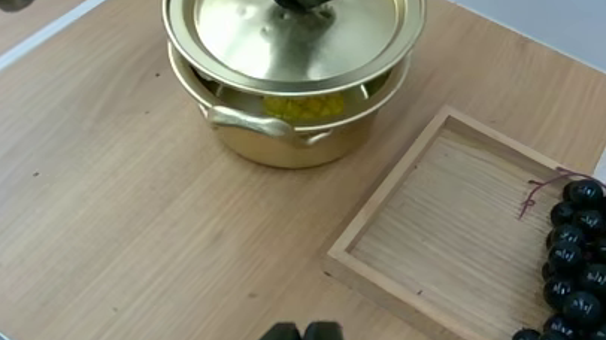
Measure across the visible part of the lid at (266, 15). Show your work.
True size ≈ 16.6 cm
Endpoints: (165, 23), (424, 3)
Apparent size = sqrt((424 - 165)^2 + (23 - 3)^2) = 260 px
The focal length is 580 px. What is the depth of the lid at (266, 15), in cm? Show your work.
Distance from the camera = focal length * true size / apparent size = 580 * 16.6 / 260 = 37.0 cm
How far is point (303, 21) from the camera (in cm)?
36.1
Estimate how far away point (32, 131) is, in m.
0.42
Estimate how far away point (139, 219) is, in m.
0.39
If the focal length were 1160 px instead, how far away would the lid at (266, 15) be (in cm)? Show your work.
Distance from the camera = focal length * true size / apparent size = 1160 * 16.6 / 260 = 74.1 cm
